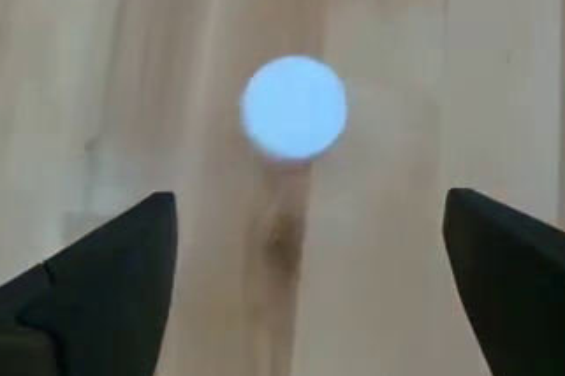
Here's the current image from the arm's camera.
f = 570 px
Report the depth value at the white cap at (294, 97). Report lengths in centimetres. Answer in a sentence.
=> Its depth is about 14.7 centimetres.
In the real world, how wide is the white cap at (294, 97)? Report lengths in centimetres. Answer in a sentence.
=> I'd estimate 2.6 centimetres.
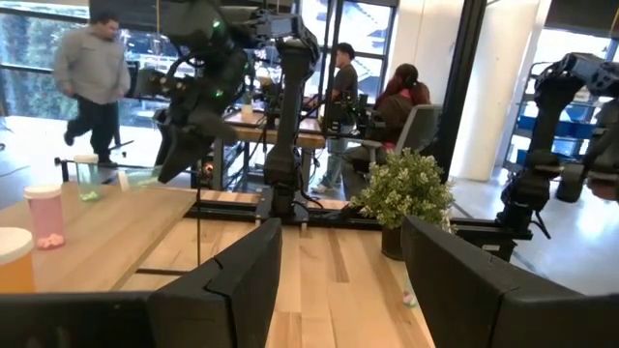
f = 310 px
Report the depth value at the pink medicine bottle at (42, 196). Report lengths in centimetres. Answer in a sentence.
=> Its depth is about 29.1 centimetres.
